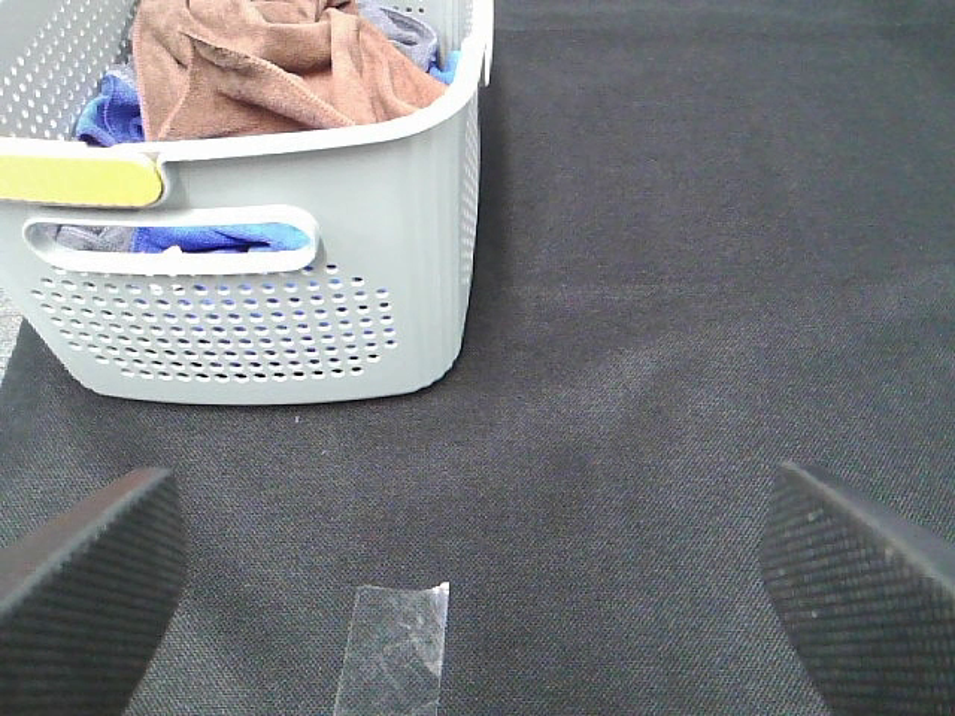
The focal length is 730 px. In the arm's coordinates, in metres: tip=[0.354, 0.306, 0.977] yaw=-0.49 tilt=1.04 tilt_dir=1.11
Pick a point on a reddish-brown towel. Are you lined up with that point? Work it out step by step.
Reddish-brown towel: at (255, 67)
Spot straight below the gripper: below the image
Gap right in the image ≈ -0.129 m
Gap up in the image ≈ 0.337 m
Image right, in the arm's axes = (cos(yaw), sin(yaw)) = (cos(-0.49), sin(-0.49)) = (0.882, -0.471)
Image up, in the arm's axes = (-sin(yaw), cos(yaw)) = (0.471, 0.882)
Move = gap right · image right + gap up · image up = -0.129 · (0.882, -0.471) + 0.337 · (0.471, 0.882) = (0.045, 0.358) m
Goal = tip + move = (0.354, 0.306) + (0.045, 0.358) = (0.399, 0.664) m
Distance to move = √(0.045² + 0.358²) = 0.361 m
Lined up (within 0.02 m)? 0.361 ≥ 0.02, so no
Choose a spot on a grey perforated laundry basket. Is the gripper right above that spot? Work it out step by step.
Grey perforated laundry basket: at (300, 313)
Spot straight below the gripper: below the image
Gap right in the image ≈ -0.086 m
Gap up in the image ≈ 0.176 m
Image right, in the arm's axes = (cos(yaw), sin(yaw)) = (cos(-0.49), sin(-0.49)) = (0.882, -0.471)
Image up, in the arm's axes = (-sin(yaw), cos(yaw)) = (0.471, 0.882)
Move = gap right · image right + gap up · image up = -0.086 · (0.882, -0.471) + 0.176 · (0.471, 0.882) = (0.007, 0.196) m
Goal = tip + move = (0.354, 0.306) + (0.007, 0.196) = (0.361, 0.502) m
Distance to move = √(0.007² + 0.196²) = 0.196 m
Lined up (within 0.02 m)? 0.196 ≥ 0.02, so no
